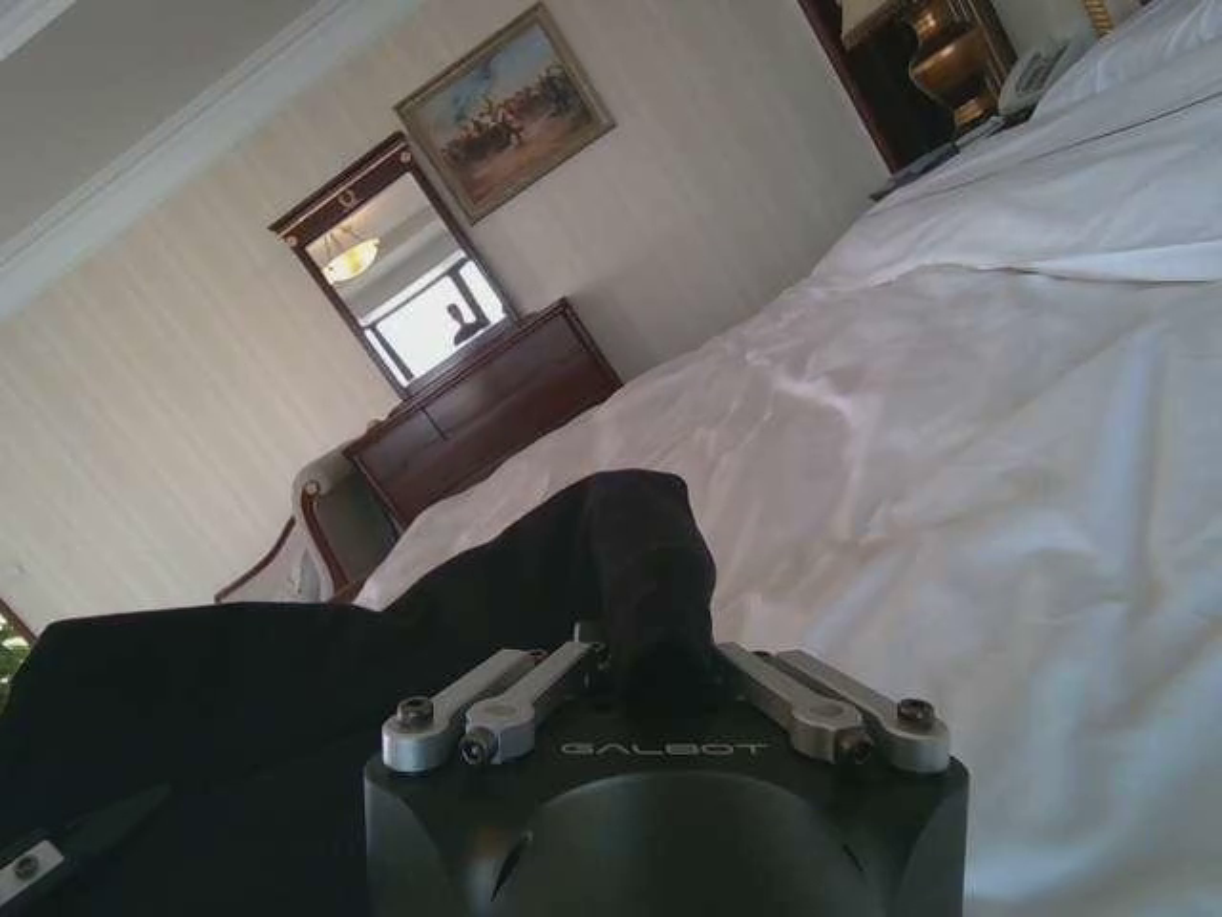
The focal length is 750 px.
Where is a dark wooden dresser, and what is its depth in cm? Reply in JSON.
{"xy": [531, 377], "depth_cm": 313.2}
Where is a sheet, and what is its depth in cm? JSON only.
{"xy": [948, 463], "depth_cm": 51.1}
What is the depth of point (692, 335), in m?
3.587
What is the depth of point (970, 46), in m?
2.106
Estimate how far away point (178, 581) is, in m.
3.799
